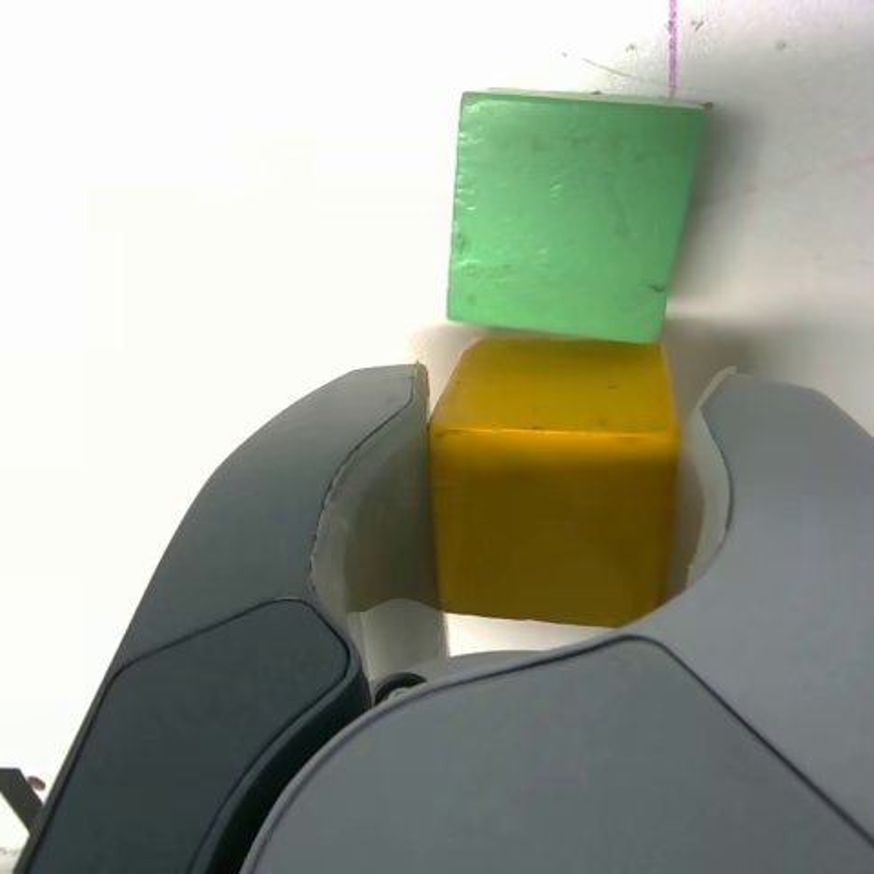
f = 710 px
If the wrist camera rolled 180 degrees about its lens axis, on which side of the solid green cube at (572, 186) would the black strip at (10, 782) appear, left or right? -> Right.
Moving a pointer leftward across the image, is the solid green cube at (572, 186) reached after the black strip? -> No.
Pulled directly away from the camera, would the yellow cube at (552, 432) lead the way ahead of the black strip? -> No.
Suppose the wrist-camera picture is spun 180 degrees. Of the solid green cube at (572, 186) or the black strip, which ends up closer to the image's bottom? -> The solid green cube.
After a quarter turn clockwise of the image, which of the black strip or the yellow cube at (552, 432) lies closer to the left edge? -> The black strip.
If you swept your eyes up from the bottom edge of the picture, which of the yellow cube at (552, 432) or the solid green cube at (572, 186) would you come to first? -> The yellow cube.
